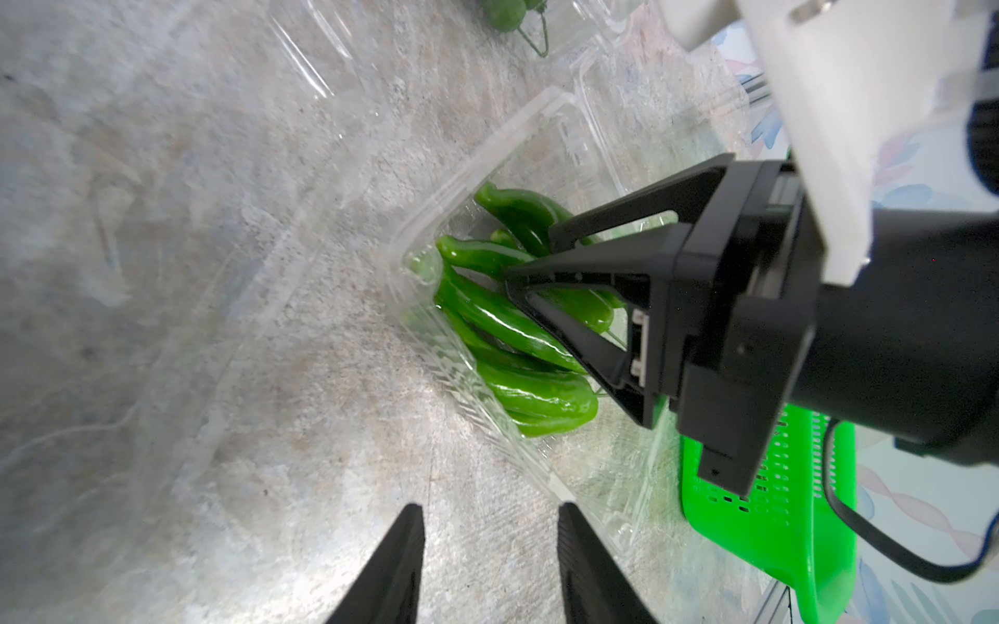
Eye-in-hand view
<question>Move the end effector until it points at the pepper located at (484, 306) — how far in each direction, sideways and vertical?</question>
<answer>4 millimetres to the left, then 20 millimetres up</answer>
<question>In the gripper frame, what is the left/right and up/down move toward the green basket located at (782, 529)?</question>
<answer>204 millimetres to the right, then 147 millimetres down</answer>
